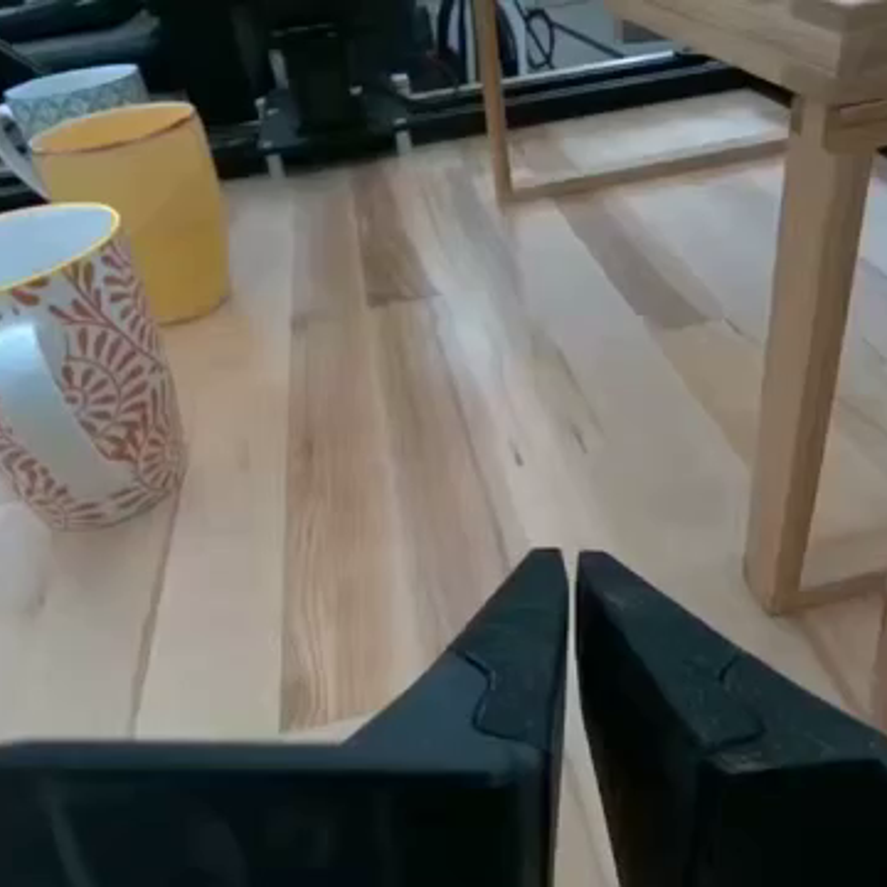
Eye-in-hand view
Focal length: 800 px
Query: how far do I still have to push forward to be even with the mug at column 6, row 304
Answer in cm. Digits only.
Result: 16.2
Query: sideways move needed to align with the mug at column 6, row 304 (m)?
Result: left by 0.172
